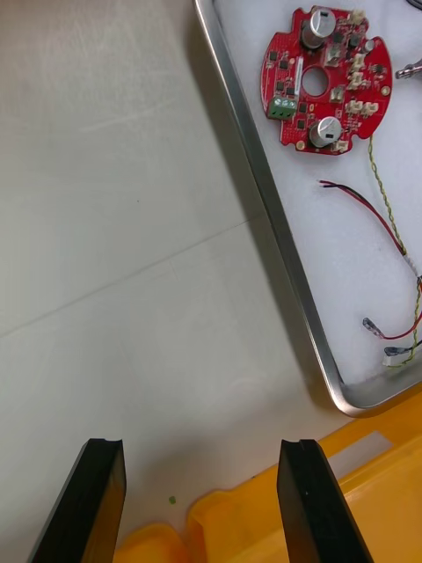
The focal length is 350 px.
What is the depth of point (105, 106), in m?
0.216
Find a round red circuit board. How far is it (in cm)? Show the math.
Pixel: (360, 86)
Endpoints: (261, 74), (391, 87)
Size in pixels = √((391 − 261)² + (87 − 74)²) = 131 px
Physical size ≈ 9.0 cm
Depth = focal length × physical size ÷ size in pixels = 350 × 9.0 ÷ 131 = 24.0 cm
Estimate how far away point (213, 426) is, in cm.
27.8
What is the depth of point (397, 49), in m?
0.254
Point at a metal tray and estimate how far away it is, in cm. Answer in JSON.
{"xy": [387, 390], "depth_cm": 29.4}
